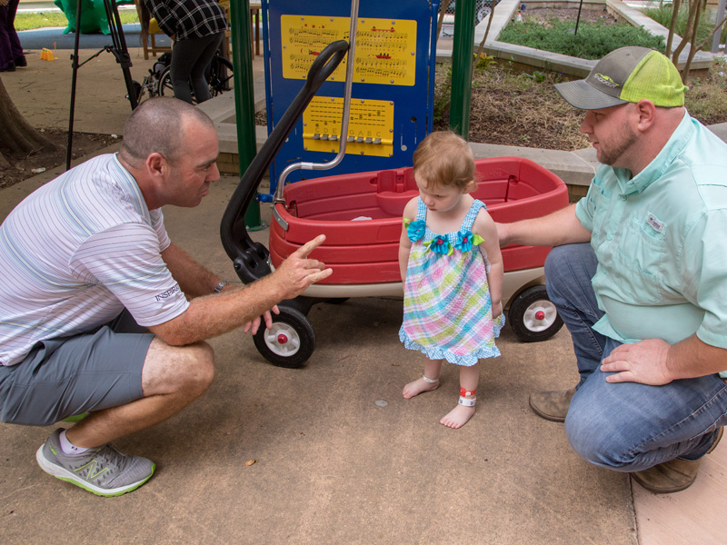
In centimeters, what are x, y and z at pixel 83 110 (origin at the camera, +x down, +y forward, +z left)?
(-159, 602, 275)

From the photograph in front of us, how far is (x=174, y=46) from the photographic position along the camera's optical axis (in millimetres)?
4891

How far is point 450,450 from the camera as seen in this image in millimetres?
2070

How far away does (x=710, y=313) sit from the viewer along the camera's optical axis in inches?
57.3

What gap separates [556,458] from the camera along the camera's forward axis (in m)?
2.04

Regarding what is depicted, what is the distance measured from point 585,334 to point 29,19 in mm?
15208

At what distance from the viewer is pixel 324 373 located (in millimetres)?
2459

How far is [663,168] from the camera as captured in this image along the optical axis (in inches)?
63.4

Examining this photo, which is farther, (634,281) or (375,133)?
(375,133)

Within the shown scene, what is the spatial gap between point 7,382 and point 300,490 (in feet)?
2.96

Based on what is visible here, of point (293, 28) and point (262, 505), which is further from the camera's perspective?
point (293, 28)

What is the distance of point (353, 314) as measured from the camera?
2.87 m

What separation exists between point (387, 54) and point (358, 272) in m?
1.27

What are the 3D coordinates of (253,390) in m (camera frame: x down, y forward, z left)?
(0.46, 2.37, 0.42)

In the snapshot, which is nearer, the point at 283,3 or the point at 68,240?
the point at 68,240

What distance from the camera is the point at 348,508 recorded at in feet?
6.06

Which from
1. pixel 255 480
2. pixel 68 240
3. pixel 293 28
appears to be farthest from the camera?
pixel 293 28

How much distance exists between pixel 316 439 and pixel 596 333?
101 centimetres

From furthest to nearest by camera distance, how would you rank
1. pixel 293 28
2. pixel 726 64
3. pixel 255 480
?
pixel 726 64, pixel 293 28, pixel 255 480

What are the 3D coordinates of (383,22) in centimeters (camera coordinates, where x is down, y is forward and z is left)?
(-121, 296, -10)

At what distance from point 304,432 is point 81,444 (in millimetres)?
713

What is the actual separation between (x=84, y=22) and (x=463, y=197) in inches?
465

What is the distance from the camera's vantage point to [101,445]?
6.19 ft
